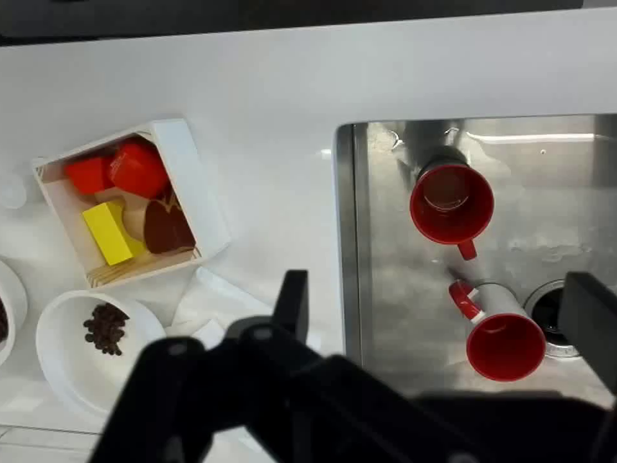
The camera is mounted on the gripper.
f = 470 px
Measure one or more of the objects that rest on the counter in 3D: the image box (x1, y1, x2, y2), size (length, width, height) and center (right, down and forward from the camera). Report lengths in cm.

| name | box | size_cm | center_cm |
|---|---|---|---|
| white wooden box | [33, 119, 230, 288] | [14.1, 13.5, 6.1] | [-16.4, -2.6, 47.6] |

